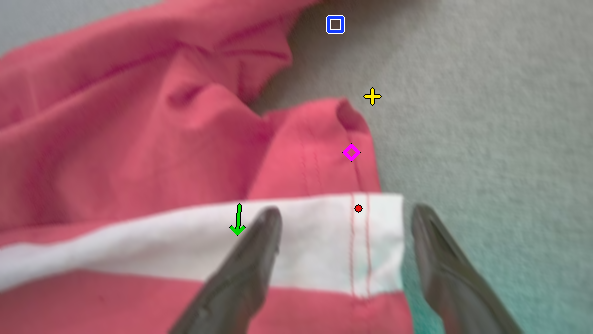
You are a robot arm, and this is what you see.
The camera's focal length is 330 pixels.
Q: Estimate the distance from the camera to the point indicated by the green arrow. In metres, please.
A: 0.116 m
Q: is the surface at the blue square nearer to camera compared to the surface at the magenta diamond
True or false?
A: false
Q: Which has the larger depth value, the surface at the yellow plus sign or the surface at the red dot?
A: the surface at the yellow plus sign
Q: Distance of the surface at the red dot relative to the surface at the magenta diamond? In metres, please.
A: 0.022 m
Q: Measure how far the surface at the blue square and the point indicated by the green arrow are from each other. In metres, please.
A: 0.137 m
